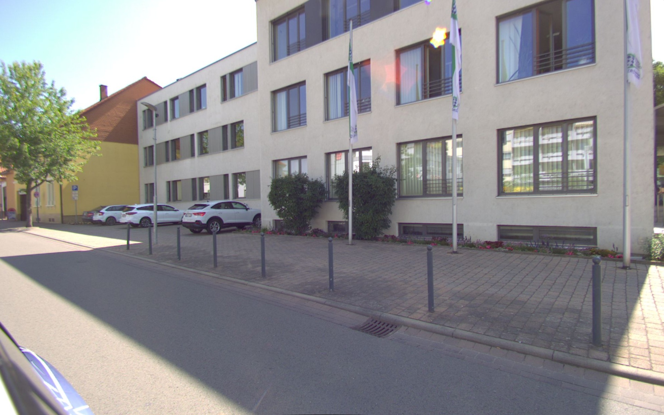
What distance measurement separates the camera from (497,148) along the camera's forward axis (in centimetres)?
1020

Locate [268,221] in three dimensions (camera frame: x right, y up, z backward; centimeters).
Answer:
(-288, -74, -1688)

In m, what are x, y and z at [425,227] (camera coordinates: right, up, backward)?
(3.40, -0.71, -11.83)

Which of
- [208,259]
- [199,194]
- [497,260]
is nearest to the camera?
[497,260]

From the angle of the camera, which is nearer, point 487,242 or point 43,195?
point 487,242

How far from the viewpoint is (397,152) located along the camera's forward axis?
12.4 m

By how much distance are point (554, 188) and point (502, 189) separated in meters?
1.29

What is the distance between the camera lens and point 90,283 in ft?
22.7

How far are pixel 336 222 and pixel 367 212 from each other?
298cm

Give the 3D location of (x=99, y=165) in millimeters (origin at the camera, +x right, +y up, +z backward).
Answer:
(-19832, 3461, -30024)

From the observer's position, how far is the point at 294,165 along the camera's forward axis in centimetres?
1635

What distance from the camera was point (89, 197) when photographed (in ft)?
96.5

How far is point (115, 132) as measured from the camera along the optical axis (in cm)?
3097

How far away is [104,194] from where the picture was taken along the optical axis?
30.3 m

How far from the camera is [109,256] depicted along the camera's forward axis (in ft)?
35.8

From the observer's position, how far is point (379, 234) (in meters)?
11.9

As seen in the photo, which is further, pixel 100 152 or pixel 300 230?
pixel 100 152

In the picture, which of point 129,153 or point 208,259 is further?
point 129,153

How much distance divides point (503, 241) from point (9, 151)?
1226 inches

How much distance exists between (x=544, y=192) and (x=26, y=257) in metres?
15.5

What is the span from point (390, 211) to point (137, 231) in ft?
51.8

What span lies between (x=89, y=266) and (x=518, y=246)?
36.9 feet

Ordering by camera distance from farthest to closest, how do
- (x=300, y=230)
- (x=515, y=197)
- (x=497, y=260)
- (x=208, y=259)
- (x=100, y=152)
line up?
(x=100, y=152)
(x=300, y=230)
(x=515, y=197)
(x=208, y=259)
(x=497, y=260)
